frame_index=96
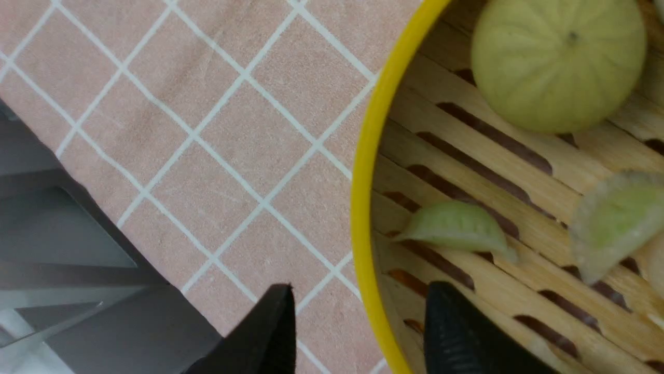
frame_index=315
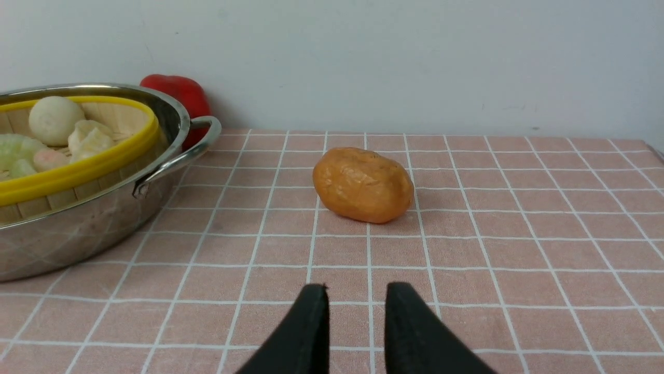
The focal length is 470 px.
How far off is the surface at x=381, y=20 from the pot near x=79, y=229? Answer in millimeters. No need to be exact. Roughly 327 mm.
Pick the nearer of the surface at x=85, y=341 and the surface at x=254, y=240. That's the surface at x=85, y=341.
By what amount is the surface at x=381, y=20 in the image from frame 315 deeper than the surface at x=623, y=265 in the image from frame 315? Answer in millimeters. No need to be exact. Roughly 131 mm farther from the camera.
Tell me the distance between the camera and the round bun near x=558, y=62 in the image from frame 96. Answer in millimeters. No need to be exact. 163 mm or so.
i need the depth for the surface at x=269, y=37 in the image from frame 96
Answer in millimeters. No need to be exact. About 226 mm from the camera.
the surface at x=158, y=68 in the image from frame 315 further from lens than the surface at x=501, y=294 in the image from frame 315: yes
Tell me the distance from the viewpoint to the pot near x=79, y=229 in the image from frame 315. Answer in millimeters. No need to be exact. Close to 310 mm.
